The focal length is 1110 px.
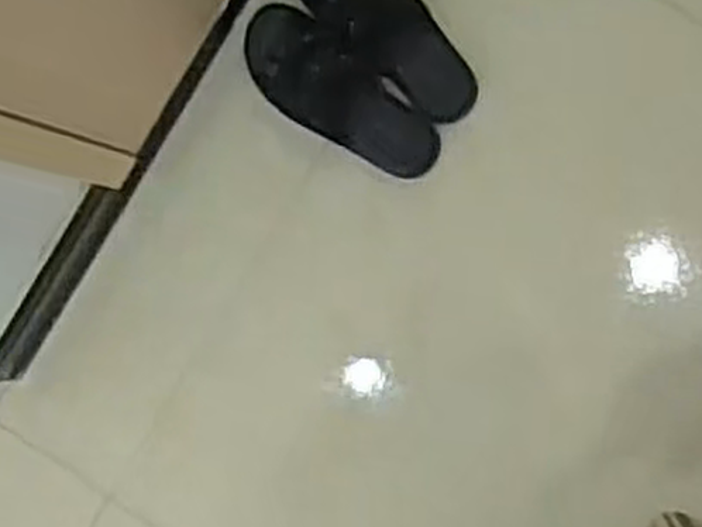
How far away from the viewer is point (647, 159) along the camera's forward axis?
114.4 cm

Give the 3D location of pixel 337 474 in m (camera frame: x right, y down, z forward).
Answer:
(-0.015, 0.239, 1.267)

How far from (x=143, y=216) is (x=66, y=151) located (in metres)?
0.15

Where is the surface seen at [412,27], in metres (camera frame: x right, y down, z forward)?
(0.065, -0.249, 1.171)

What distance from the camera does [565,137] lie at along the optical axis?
3.851 feet

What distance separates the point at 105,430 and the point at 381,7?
0.57 meters

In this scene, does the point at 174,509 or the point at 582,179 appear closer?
the point at 582,179

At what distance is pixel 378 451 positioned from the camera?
1.25 metres

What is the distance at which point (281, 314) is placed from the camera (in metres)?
1.29

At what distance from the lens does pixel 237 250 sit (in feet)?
4.22

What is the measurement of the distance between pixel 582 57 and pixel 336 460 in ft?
1.72

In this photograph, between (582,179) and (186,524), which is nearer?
(582,179)

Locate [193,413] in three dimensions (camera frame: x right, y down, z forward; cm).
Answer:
(-18.0, 17.3, 129.6)

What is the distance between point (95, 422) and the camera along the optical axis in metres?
1.29

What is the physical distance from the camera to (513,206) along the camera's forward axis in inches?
47.08

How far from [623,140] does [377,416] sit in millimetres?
412

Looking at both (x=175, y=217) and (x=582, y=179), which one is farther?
(x=175, y=217)

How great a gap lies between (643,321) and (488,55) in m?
0.33

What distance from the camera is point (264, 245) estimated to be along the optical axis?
1.28 metres

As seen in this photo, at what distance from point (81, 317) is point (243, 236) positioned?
0.684 ft

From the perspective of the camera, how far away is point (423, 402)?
4.072 feet
